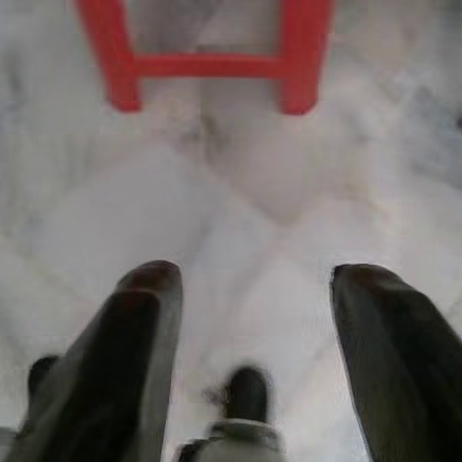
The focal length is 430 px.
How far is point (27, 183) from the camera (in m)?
0.671
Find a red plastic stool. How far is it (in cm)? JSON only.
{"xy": [305, 28], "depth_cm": 51.8}
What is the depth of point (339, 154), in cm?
67.7
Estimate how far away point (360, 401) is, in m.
0.085
